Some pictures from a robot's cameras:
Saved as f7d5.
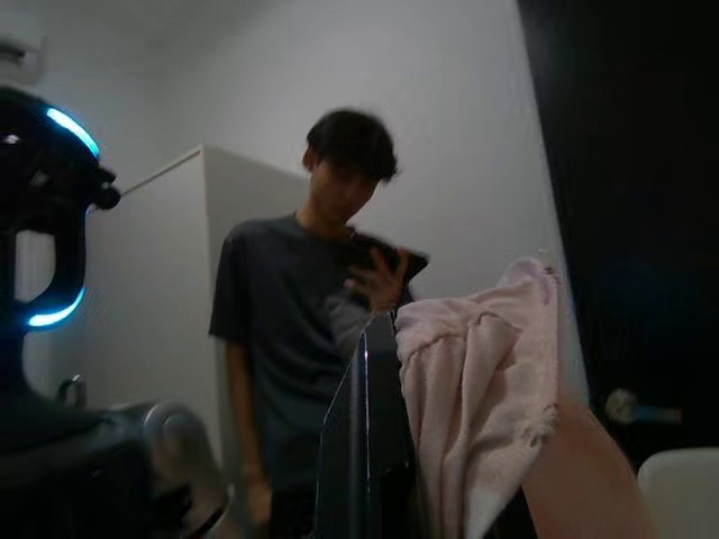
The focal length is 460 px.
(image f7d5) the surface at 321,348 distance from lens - 0.915 m.
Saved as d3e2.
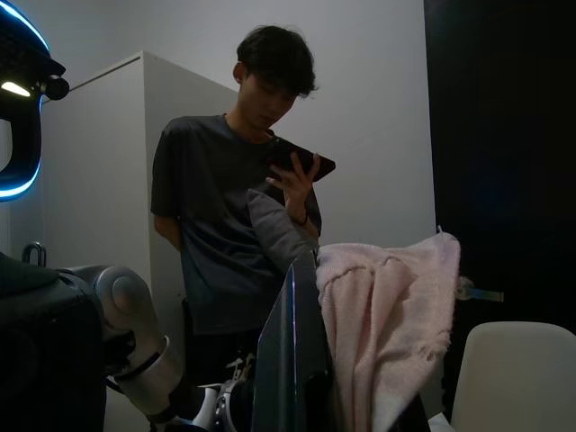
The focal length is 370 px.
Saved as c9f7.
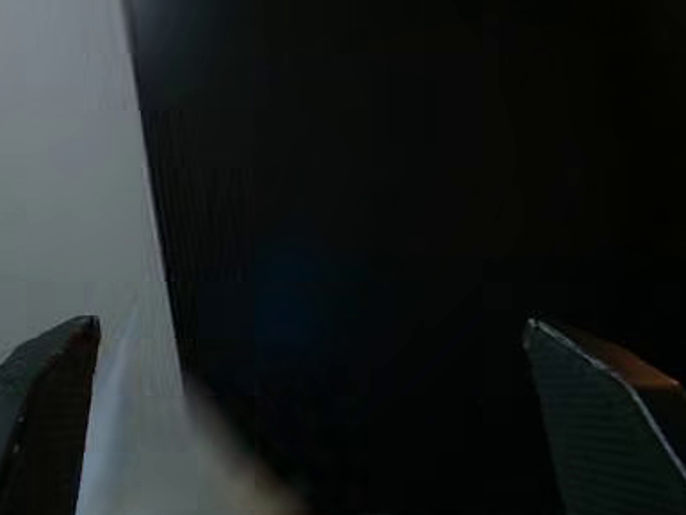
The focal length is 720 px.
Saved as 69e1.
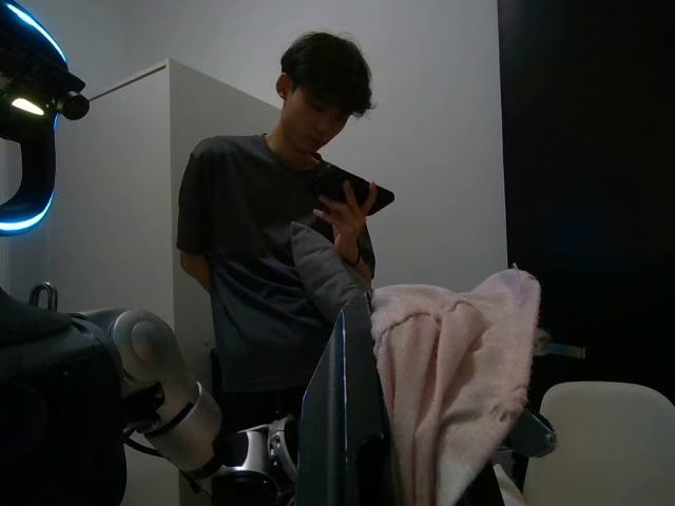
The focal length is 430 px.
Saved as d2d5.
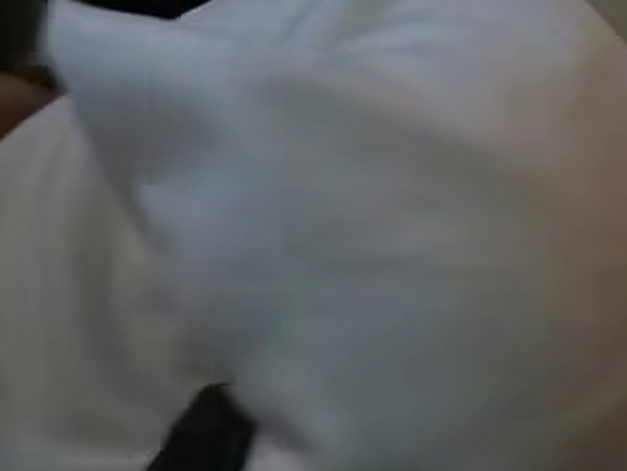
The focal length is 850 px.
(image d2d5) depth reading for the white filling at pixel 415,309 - 0.071 m.
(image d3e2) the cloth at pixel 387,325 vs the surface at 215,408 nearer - The cloth at pixel 387,325.
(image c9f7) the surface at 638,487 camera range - 0.084 m.
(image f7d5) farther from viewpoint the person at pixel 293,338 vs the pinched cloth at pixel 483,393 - The person.
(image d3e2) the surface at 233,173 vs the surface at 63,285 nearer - The surface at 63,285.
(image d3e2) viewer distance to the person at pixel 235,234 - 0.933 m.
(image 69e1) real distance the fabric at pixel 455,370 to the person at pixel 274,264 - 0.856 m.
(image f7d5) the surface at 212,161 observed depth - 1.272 m.
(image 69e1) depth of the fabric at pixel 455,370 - 0.077 m.
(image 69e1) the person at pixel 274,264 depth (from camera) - 0.919 m.
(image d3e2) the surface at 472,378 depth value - 0.890 m.
